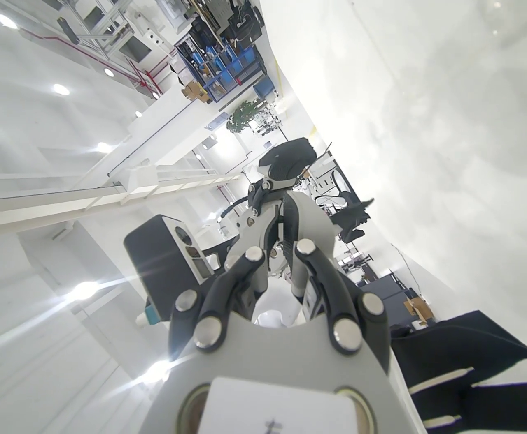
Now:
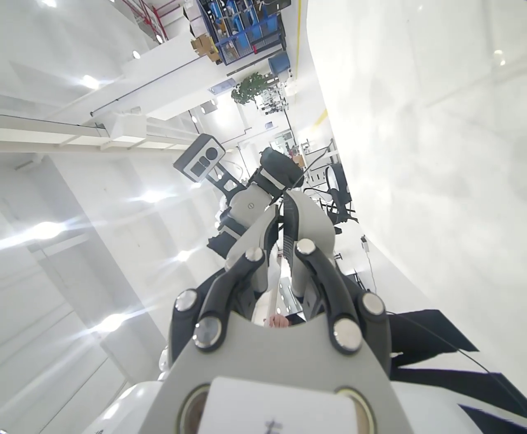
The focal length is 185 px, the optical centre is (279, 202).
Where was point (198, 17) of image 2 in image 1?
[184, 68]
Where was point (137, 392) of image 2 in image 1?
out of view
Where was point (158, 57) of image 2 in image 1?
[156, 111]
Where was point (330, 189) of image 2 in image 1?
[341, 192]
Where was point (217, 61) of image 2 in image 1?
[208, 101]
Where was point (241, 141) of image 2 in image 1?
[245, 166]
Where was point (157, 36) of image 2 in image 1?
[153, 93]
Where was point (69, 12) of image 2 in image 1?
[75, 92]
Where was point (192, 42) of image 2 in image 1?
[183, 90]
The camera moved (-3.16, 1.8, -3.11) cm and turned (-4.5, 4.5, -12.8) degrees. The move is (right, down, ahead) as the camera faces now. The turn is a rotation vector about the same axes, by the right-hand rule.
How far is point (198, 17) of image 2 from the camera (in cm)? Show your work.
In image 1: (184, 68)
Lens distortion: small
With the camera's turn undone = (184, 68) rotated by (4.5, -4.5, 12.8) degrees = (196, 16)
Disparity in x = 196 - 198 = -2 px, too small to triangulate
Estimated depth ≈ 380.0 cm
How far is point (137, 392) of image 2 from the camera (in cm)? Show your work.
In image 1: out of view, so can't triangulate
Estimated depth ≈ 34.1 cm
